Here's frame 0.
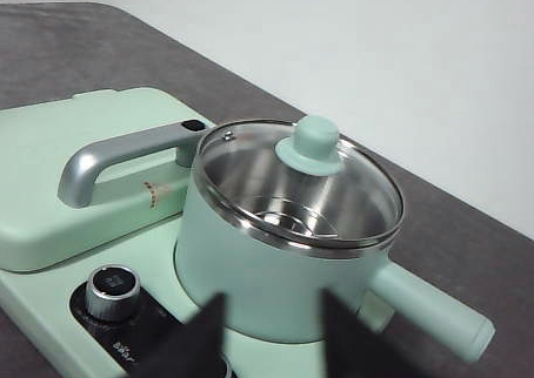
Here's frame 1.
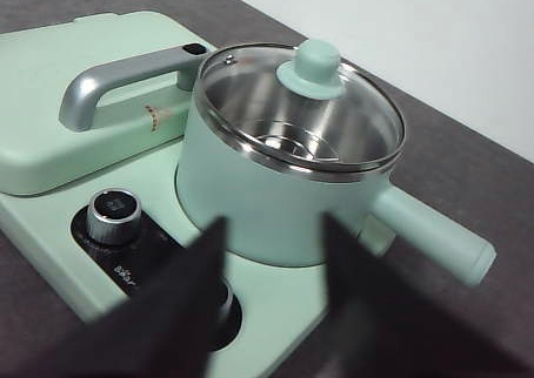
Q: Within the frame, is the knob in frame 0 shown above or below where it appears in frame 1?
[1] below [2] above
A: [1] below
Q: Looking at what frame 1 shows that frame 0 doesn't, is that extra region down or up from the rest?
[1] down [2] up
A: [1] down
